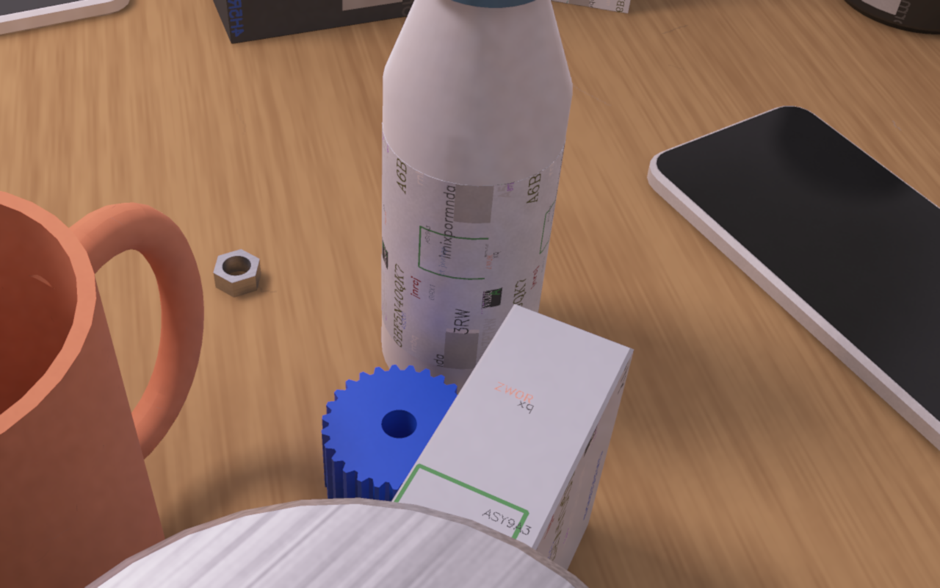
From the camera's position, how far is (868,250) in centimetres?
35.2

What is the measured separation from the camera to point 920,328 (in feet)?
1.078

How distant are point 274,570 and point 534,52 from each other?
16.0cm

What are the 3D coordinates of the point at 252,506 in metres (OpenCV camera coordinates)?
(-0.057, 0.055, 0.280)

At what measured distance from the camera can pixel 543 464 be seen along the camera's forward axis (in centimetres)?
20.8

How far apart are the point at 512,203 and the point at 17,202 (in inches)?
4.35

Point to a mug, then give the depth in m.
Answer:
(81, 401), 0.178 m

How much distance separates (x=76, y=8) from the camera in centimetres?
42.5

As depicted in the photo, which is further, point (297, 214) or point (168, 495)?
point (297, 214)

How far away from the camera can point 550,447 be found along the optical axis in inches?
8.32

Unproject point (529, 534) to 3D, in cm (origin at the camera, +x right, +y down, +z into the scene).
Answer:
(1.1, 4.4, 19.7)

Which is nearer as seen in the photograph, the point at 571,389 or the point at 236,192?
the point at 571,389

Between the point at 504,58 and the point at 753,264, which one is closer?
the point at 504,58

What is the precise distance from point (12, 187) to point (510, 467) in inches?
9.13

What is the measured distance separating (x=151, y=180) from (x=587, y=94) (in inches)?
6.56

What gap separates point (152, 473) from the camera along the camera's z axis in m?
0.285

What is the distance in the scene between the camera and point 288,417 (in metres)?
0.301

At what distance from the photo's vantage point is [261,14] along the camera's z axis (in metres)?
0.420
